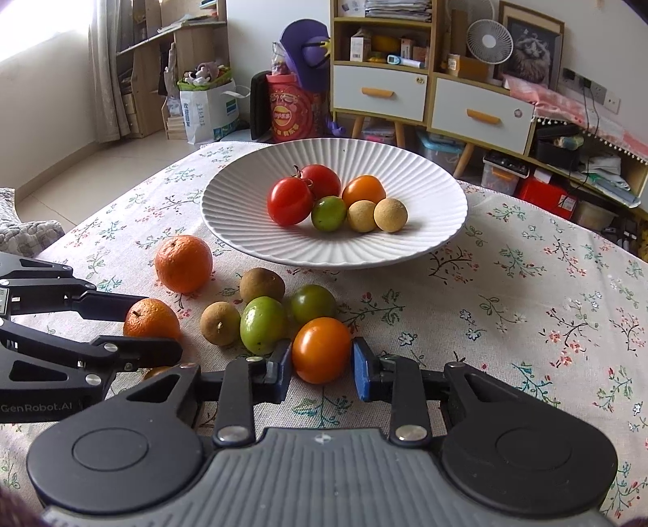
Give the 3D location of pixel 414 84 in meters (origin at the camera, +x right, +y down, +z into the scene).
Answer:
(0.316, -0.652, 0.846)

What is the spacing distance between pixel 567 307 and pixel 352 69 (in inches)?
41.53

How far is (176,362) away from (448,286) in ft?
0.594

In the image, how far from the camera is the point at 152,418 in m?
0.055

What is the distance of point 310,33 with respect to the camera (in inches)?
36.99

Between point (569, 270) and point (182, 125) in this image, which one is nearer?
point (569, 270)

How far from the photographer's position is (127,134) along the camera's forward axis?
5.321 ft

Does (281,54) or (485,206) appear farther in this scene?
(281,54)

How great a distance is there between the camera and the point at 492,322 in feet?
0.572

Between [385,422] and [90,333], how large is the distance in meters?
0.203

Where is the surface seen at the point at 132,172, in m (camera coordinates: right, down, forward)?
(-0.939, -0.510, 1.219)

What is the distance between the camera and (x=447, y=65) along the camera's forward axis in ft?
2.542

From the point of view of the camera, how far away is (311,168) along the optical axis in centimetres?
24.0

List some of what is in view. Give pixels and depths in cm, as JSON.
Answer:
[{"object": "orange tomato", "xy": [321, 350], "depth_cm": 12.5}, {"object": "large mandarin", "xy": [183, 264], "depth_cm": 17.9}, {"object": "smaller mandarin", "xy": [151, 319], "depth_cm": 14.5}, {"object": "white ribbed plate", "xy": [438, 243], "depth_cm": 16.4}]

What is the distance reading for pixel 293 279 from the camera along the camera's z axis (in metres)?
0.203

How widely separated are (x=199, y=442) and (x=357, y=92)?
45.46 inches

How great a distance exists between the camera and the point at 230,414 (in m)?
0.063

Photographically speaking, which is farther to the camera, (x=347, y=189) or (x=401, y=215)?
(x=347, y=189)
